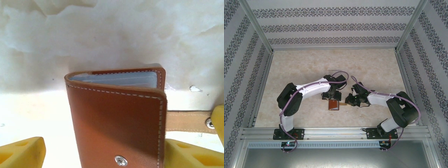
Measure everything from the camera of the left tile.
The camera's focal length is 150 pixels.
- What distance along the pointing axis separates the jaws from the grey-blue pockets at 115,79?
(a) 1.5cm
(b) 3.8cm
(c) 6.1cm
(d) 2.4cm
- b
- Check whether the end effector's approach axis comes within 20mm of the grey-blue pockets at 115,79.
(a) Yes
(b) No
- b
